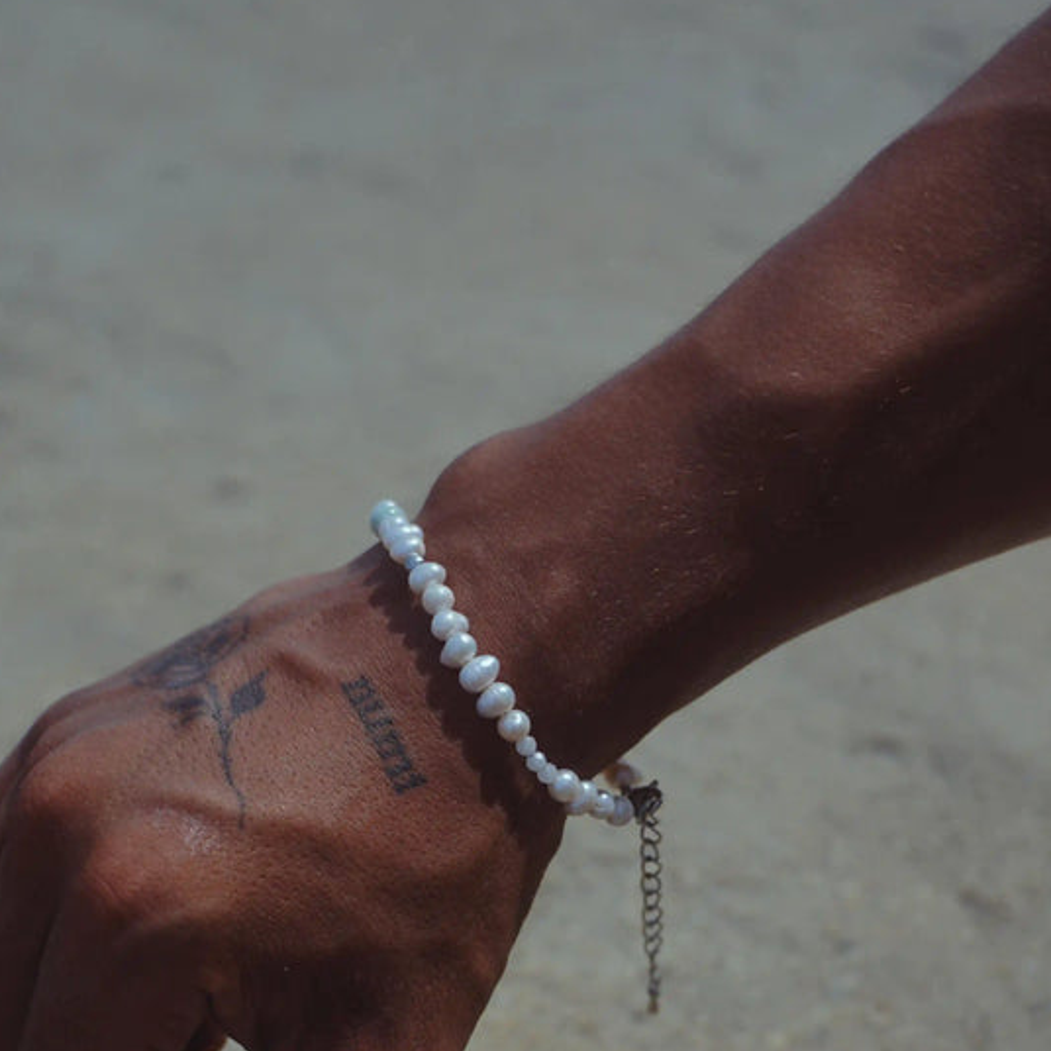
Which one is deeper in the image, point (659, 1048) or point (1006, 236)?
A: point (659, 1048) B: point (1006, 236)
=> A: point (659, 1048)
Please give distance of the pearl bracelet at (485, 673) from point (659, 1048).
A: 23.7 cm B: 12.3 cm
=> A: 23.7 cm
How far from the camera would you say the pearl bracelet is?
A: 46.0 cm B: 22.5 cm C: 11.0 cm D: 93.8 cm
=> A: 46.0 cm
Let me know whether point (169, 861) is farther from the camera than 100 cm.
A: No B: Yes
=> A: No
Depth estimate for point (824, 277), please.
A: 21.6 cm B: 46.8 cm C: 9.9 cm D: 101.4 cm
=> B: 46.8 cm
